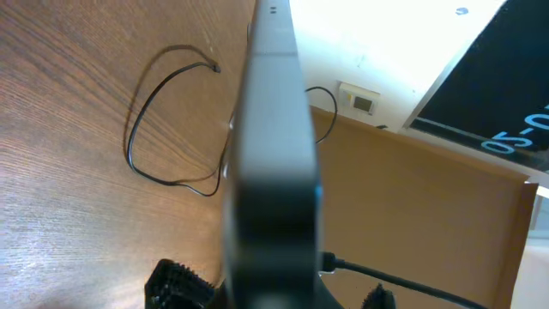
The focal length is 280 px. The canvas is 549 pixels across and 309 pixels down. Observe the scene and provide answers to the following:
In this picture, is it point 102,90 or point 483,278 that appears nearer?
point 102,90

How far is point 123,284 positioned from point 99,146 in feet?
0.88

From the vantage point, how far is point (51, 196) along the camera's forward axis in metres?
0.28

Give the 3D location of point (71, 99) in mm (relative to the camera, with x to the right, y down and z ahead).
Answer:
(-196, -53, 265)

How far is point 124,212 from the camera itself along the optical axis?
392 mm

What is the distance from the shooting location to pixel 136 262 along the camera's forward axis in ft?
1.53

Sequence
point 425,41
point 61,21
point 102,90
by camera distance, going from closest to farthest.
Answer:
point 61,21 < point 102,90 < point 425,41

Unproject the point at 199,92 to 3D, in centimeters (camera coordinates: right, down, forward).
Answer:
(-12.2, -10.1, 44.7)

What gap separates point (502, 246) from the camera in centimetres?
83.7

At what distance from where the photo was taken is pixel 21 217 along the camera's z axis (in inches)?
10.41

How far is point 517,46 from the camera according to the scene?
0.53 m

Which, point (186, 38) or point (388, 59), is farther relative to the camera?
point (388, 59)

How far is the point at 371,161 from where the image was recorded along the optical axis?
99.7 centimetres

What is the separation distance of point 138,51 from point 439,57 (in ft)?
1.90

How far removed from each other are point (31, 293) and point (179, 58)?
32.4 centimetres

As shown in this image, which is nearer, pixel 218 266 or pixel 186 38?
pixel 186 38

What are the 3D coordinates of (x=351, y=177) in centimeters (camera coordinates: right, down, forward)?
(26.9, 7.8, 98.8)

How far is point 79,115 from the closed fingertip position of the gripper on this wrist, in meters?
0.28

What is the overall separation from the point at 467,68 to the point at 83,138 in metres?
0.74

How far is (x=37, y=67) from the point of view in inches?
9.03

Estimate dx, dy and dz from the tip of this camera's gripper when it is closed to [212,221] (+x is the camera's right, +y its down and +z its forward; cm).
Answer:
(-15.8, 13.4, 60.6)

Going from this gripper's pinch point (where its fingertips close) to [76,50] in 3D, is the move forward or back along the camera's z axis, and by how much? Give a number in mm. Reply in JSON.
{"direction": "forward", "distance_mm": 157}

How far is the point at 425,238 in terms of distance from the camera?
0.87 meters

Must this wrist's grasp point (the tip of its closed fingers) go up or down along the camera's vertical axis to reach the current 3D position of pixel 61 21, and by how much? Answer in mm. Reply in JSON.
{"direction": "up", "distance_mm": 146}

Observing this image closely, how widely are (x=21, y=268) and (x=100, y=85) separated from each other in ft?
0.67

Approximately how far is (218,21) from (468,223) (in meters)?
0.93

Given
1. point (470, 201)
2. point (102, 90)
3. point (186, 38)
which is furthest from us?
point (470, 201)
